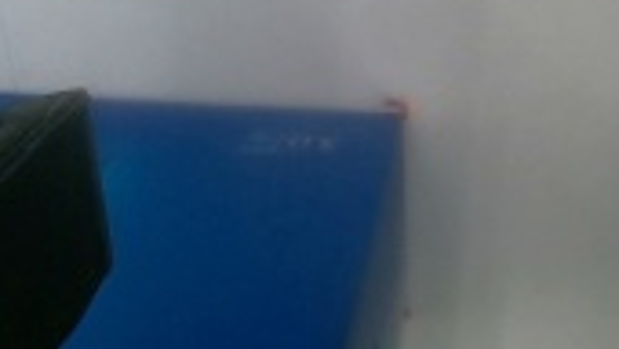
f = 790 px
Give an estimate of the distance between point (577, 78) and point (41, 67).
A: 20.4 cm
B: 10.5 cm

A

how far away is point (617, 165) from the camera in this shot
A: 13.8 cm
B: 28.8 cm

B

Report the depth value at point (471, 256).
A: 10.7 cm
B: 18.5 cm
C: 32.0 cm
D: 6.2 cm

C

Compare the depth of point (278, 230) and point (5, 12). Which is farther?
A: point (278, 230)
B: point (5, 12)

B

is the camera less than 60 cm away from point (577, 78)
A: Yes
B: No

A

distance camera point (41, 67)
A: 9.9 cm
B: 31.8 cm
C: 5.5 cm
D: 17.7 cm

B

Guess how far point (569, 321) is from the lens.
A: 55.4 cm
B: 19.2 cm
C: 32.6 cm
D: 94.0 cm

C

